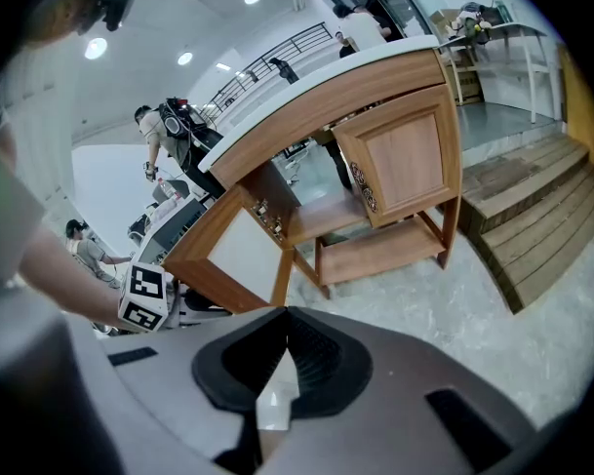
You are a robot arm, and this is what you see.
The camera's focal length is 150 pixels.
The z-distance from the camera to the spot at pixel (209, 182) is 115.0 cm.
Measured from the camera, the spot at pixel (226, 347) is 5.0 cm away.
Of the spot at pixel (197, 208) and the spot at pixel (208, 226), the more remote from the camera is the spot at pixel (197, 208).
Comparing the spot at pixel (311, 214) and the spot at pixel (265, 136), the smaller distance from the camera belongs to the spot at pixel (265, 136).
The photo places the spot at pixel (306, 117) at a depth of 23.5 cm.
